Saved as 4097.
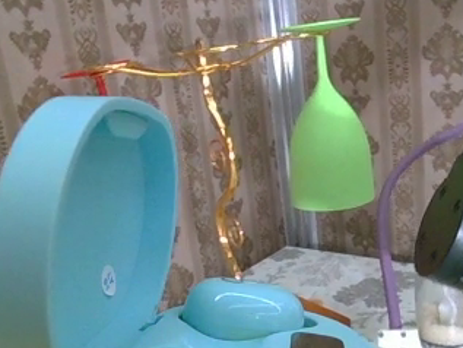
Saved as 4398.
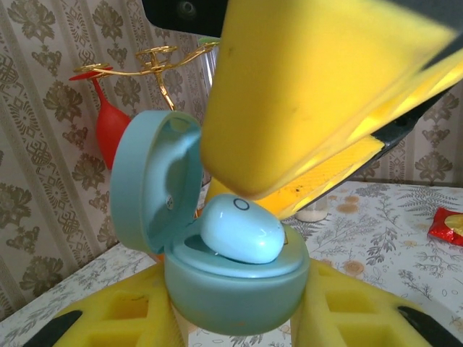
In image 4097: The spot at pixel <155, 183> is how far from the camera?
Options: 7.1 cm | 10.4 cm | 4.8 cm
10.4 cm
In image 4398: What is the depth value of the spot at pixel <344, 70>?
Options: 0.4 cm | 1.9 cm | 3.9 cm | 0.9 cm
3.9 cm
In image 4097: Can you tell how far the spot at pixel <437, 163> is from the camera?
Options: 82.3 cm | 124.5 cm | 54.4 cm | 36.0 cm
82.3 cm
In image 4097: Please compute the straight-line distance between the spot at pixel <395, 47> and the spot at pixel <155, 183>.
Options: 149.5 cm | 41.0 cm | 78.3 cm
78.3 cm
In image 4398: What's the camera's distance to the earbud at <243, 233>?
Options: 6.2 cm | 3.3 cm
6.2 cm
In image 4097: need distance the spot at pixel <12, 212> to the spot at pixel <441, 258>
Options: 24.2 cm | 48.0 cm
24.2 cm
